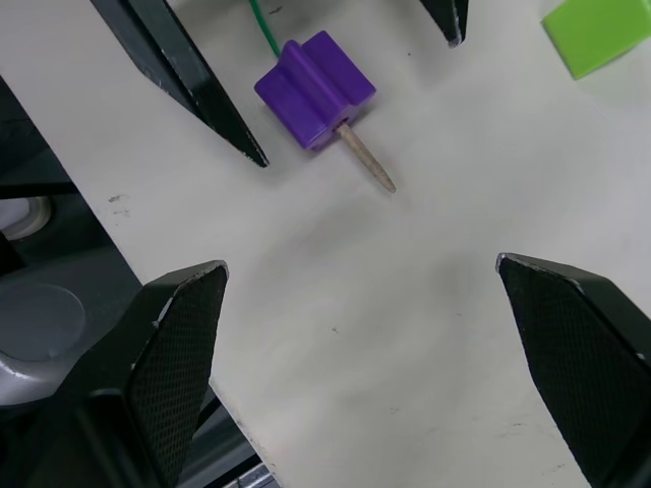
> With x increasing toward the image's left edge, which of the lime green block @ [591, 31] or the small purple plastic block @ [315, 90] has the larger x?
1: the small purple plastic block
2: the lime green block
1
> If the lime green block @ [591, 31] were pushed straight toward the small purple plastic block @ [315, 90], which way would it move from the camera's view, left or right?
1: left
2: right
1
